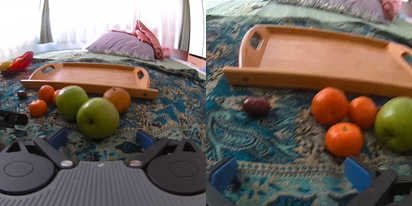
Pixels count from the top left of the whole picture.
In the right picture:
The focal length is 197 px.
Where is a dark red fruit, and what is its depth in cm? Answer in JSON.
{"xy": [256, 106], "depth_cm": 20.7}
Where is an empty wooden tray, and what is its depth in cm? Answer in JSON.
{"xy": [320, 57], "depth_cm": 34.7}
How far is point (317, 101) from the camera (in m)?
0.206
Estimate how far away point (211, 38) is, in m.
0.405
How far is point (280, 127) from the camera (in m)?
0.202
